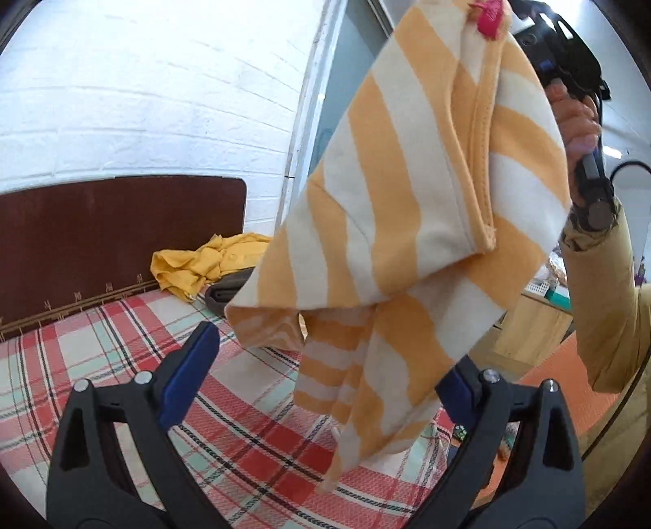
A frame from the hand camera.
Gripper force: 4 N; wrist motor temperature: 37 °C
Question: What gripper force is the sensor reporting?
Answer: 4 N

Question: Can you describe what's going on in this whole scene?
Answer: A cloth with pale and yellow-orange stripes hangs in front of the camera, between the dark gripper jaws. Below it is a surface covered in red, white and green plaid, with a crumpled yellow cloth near a dark brown panel and a white brick wall behind. On the right, a person in a tan sleeve is holding another black device.

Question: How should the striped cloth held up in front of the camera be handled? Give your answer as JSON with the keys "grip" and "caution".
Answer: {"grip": "pinch a doubled edge or seam of the fabric gently but firmly", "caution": "move slowly so the soft cloth does not slip or snag on the gripper"}

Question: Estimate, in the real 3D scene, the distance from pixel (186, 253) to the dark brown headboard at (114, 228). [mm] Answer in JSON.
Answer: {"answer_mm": 176}

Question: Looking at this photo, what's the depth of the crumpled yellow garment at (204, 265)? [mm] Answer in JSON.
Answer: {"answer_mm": 504}

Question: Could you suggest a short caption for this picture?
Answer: Lifting striped fabric above a plaid-covered surface

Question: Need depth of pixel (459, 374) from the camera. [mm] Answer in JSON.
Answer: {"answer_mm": 68}

